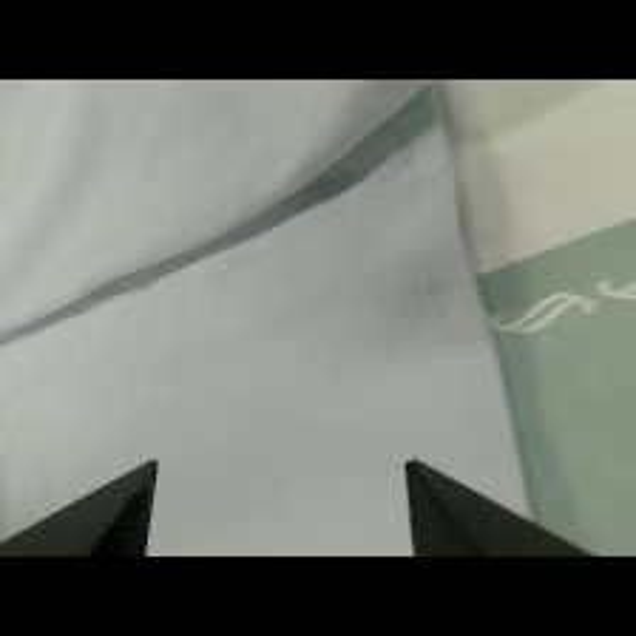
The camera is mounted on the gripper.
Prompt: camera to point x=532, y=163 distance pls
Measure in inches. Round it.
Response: 8 in

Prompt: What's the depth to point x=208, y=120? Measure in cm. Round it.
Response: 28 cm

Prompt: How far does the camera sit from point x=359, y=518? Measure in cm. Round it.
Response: 28 cm

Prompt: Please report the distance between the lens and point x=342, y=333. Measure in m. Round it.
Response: 0.26 m

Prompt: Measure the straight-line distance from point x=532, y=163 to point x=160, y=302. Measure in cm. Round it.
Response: 19 cm

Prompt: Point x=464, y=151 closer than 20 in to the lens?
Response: yes

